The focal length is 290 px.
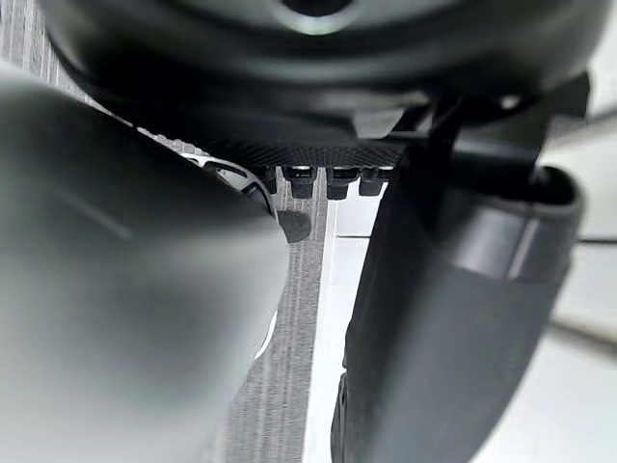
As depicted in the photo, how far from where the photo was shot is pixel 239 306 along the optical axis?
0.261ft

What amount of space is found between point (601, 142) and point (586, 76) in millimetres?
94

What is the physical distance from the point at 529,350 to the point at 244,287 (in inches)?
2.64

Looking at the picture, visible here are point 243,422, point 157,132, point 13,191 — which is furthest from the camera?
point 243,422

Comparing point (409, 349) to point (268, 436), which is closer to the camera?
point (409, 349)

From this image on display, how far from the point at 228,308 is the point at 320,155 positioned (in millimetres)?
46

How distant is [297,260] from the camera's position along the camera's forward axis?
0.65 m

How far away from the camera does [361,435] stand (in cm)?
6.8

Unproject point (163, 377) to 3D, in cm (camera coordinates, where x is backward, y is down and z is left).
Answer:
(-6.0, 2.8, 3.4)

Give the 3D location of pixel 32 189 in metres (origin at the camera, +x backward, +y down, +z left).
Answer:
(-0.048, -0.010, 0.050)

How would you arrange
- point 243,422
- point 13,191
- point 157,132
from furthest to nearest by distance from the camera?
point 243,422 > point 157,132 > point 13,191

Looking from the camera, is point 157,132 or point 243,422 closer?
point 157,132

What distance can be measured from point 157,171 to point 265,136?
0.086 feet

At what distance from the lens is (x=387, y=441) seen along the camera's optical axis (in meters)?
0.06

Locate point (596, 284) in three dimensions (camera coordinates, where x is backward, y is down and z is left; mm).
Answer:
(-106, 14, -103)

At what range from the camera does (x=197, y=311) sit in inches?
2.63

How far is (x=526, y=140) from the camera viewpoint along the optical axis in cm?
4.7

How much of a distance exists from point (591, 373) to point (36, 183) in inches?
6.88

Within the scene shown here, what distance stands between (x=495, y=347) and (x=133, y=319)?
68mm

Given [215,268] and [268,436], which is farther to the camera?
[268,436]

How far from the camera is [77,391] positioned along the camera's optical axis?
4.9 centimetres

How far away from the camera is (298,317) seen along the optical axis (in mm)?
655

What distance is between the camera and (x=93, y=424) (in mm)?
51
